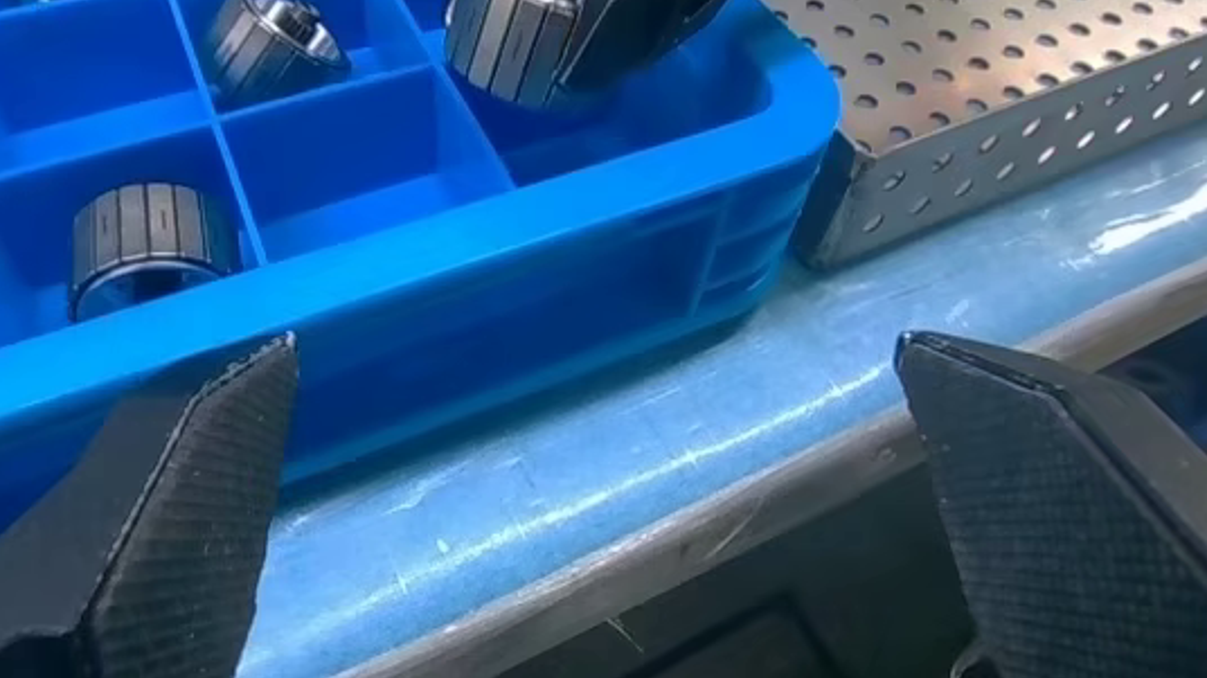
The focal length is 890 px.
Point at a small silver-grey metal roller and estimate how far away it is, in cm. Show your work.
Location: (152, 242)
Opposite edges: (73, 262), (226, 215)
Apparent span = √((226 - 73)² + (262 - 215)²) = 160 px
Real span ≈ 3.1 cm
Depth = focal length × real span / apparent span = 890 × 3.1 / 160 = 17.2 cm
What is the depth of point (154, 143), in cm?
18.9
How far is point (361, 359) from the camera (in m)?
0.158
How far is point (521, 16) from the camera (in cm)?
16.7
